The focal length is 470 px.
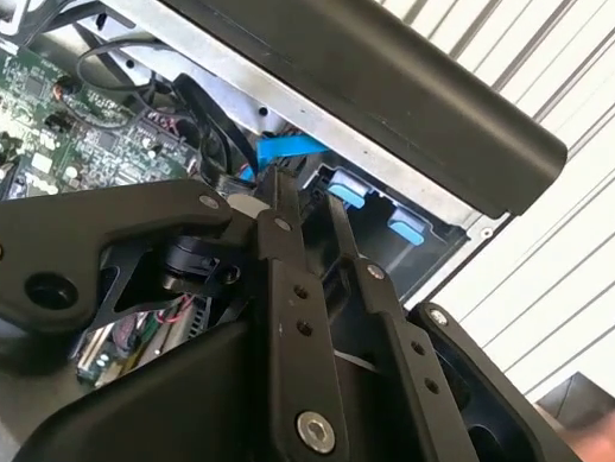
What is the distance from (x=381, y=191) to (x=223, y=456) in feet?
0.493

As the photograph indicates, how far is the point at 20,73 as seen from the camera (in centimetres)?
31.1

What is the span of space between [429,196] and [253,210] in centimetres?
8.4

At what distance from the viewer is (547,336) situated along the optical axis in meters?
0.441

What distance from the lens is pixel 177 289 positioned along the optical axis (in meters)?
0.106

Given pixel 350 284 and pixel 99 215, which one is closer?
pixel 99 215

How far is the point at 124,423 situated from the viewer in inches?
2.41

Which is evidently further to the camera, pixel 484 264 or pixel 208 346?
pixel 484 264

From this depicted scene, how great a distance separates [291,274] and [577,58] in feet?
1.016

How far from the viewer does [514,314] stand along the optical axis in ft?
1.404

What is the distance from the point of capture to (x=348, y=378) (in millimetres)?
90

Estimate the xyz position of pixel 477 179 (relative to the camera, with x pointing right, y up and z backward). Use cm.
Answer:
(6.4, 1.9, -18.1)

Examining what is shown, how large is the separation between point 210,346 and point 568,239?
0.381m

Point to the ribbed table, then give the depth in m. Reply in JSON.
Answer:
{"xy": [583, 93], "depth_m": 0.329}

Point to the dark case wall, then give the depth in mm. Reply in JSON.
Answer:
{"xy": [381, 57], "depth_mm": 161}

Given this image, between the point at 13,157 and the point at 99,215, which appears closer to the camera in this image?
the point at 99,215

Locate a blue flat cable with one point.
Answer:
(289,149)

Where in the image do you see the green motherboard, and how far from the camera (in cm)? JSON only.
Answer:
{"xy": [49, 106], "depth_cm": 32.2}

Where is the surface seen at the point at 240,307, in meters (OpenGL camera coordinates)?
(-0.015, -0.017, -0.102)

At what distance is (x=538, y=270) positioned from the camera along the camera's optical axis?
0.403 meters

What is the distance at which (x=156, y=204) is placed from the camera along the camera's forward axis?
10.1cm
